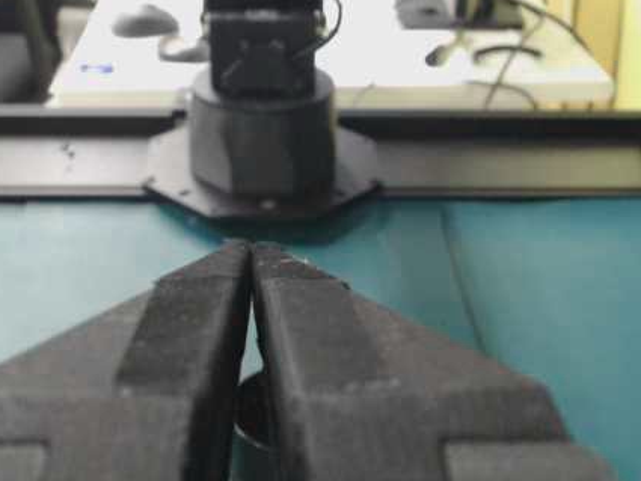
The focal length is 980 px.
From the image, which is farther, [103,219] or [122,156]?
[122,156]

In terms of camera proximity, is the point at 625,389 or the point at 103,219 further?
the point at 103,219

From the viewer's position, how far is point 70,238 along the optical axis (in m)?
0.65

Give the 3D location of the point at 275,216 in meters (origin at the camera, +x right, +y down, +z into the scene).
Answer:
(-0.030, -0.016, 0.654)

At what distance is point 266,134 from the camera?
0.64 meters

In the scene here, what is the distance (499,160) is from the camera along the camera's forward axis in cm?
77.4

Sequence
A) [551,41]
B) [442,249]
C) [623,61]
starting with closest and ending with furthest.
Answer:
[442,249], [551,41], [623,61]

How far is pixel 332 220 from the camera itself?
26.53 inches

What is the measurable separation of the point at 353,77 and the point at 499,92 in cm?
15.2

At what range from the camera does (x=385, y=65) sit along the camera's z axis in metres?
1.06

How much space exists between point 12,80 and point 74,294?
3.597ft

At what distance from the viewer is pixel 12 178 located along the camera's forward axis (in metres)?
0.74

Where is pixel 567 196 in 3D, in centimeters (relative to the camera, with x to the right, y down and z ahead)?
(17.9, -3.2, 72.2)

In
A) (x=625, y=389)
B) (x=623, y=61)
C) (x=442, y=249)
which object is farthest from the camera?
(x=623, y=61)

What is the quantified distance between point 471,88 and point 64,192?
47.6 cm

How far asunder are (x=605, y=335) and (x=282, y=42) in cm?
25.7

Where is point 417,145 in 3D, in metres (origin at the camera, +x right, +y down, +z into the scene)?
(0.077, -0.076, 0.794)

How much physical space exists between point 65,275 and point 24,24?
1065 mm

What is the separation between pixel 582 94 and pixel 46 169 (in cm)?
57.8

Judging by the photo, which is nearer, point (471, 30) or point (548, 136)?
point (548, 136)

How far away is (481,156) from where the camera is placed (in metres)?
0.78

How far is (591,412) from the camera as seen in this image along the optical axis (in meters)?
0.51

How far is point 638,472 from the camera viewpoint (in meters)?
0.47
